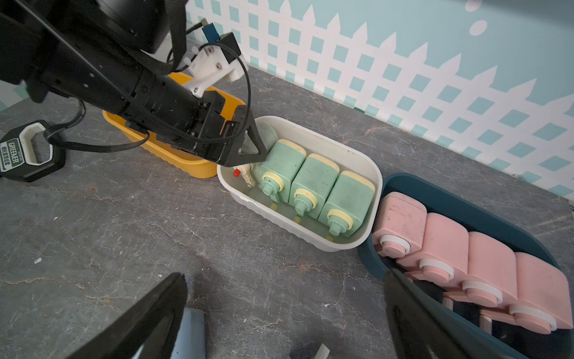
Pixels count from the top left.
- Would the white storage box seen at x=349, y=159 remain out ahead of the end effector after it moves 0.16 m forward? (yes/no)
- yes
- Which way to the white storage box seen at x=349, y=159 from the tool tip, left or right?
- right
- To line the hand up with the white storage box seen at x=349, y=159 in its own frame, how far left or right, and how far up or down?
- right: 0.117 m, down: 0.050 m
